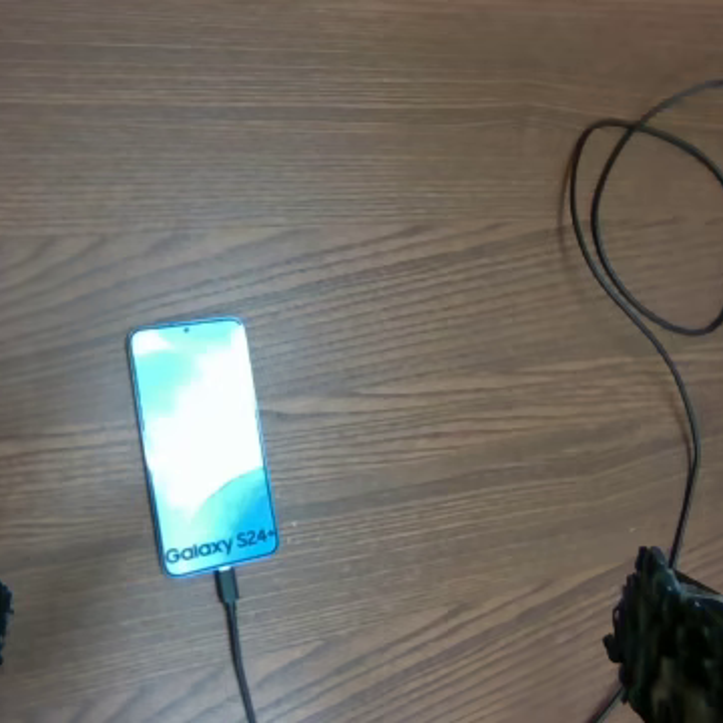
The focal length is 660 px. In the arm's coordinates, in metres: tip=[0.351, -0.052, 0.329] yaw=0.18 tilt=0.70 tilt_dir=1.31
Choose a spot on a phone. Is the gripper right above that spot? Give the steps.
Phone: at (191, 368)
Spot straight below the gripper: (137, 496)
Offset right in the image ≈ 0.029 m
Offset up in the image ≈ 0.081 m
Image right, in the arm's axes = (cos(yaw), sin(yaw)) = (cos(0.18), sin(0.18)) = (0.984, 0.179)
Image up, in the arm's axes = (-sin(yaw), cos(yaw)) = (-0.179, 0.984)
Move = offset right × image right + offset up × image up = 0.029 × (0.984, 0.179) + 0.081 × (-0.179, 0.984) = (0.014, 0.085) m
Goal = tip + move = (0.351, -0.052) + (0.014, 0.085) = (0.365, 0.033) m
Distance to move = √(0.014² + 0.085²) = 0.086 m
Lined up (within 0.02 m)? 0.086 ≥ 0.02, so no
